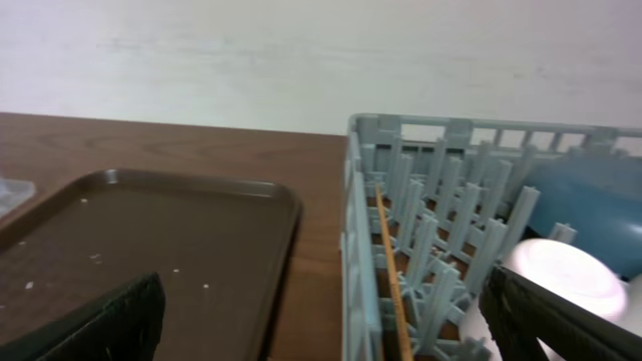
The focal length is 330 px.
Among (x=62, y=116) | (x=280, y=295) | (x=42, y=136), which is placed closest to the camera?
(x=280, y=295)

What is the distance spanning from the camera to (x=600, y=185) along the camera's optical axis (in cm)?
28.1

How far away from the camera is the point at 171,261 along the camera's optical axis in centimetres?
32.7

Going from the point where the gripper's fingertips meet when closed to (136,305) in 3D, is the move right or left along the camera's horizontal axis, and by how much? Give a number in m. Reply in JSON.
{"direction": "left", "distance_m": 0.046}

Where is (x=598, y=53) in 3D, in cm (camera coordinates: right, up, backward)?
(44.5, 19.9, -51.2)

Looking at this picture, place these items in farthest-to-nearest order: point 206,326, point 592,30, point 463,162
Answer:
point 592,30 > point 463,162 > point 206,326

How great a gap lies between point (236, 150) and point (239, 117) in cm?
10.0

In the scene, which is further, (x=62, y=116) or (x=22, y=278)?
(x=62, y=116)

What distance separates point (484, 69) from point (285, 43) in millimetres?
335

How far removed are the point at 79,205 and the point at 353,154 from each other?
0.344m

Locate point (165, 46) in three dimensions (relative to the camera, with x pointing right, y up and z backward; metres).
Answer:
(-0.270, 0.234, -0.570)

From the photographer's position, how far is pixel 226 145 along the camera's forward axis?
56.4cm

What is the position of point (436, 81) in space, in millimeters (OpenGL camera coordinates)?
(203, 167, -555)

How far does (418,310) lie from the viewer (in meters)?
0.276

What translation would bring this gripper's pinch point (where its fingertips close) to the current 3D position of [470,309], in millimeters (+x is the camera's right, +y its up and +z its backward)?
(115, -63, -148)

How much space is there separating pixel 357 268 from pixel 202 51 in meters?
0.510

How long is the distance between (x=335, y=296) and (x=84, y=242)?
0.894ft

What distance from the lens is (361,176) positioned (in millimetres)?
293

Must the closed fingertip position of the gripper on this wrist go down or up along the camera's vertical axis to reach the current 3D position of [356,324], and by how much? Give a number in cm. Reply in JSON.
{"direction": "down", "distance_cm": 4.8}

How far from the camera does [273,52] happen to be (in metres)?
0.559

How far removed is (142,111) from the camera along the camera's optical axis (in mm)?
633

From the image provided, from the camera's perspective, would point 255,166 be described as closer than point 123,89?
Yes

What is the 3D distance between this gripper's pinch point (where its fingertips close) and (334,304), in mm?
213

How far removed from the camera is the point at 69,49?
0.589 m

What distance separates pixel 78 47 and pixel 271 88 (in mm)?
358

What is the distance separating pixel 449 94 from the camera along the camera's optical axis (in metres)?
0.564
